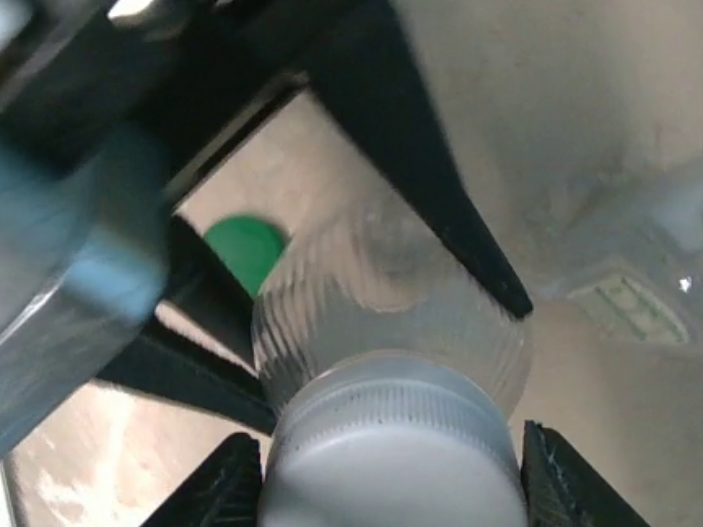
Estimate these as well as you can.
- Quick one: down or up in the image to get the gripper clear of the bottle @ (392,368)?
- down
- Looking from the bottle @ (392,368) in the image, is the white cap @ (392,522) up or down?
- down
